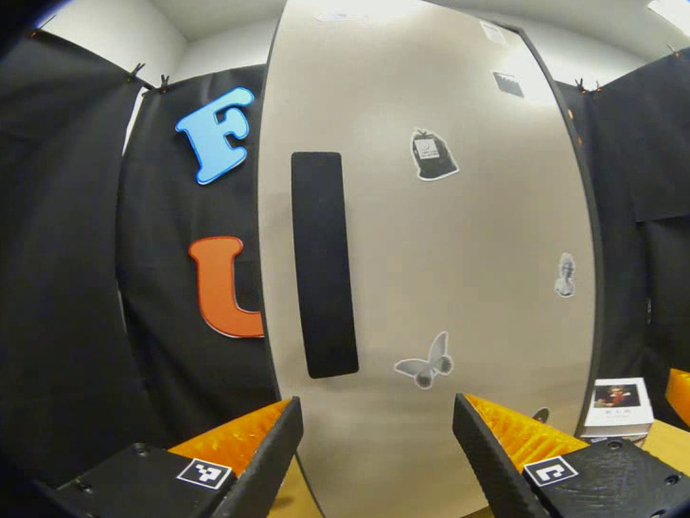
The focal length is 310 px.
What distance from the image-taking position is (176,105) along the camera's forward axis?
2.458ft

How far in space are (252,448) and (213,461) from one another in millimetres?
18

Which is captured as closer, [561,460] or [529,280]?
[561,460]

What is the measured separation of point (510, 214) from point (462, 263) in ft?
0.238

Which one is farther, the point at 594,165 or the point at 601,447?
the point at 594,165

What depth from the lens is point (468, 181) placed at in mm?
230

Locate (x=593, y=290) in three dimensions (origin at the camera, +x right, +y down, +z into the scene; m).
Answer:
(0.265, 0.036, 0.243)

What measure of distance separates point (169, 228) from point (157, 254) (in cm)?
8.3

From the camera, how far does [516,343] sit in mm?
227

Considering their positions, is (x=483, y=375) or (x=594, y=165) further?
(x=594, y=165)

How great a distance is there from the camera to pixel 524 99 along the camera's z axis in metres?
0.249

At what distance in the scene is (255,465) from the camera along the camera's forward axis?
0.254 ft

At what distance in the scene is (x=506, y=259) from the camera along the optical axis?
23.0 cm

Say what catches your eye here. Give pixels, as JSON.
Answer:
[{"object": "shut cabinet door", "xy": [434, 255]}]

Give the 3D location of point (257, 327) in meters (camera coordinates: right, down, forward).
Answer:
(-0.212, 0.181, 0.688)

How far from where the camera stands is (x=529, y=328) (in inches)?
9.04

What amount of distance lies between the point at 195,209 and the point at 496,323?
0.763 meters

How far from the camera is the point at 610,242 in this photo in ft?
2.302
